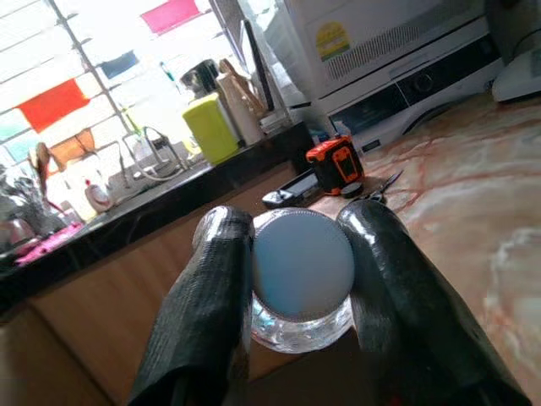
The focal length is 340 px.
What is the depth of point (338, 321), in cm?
10.5
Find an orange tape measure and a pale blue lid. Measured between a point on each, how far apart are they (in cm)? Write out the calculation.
Orange tape measure: pixel (336, 163), depth ≈ 64.1 cm
Pale blue lid: pixel (303, 263), depth ≈ 8.7 cm
Offset in the image plane ≈ 14.5 cm
Depth offset = 64.1 - 8.7 = 55.4 cm
Total distance = √(offset in the image plane² + depth offset²) = √(14.5² + 55.4²) = 57.3 cm
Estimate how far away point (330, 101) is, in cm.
98.1
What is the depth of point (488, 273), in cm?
29.5
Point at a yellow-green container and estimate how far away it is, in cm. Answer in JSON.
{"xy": [211, 128], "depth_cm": 112.9}
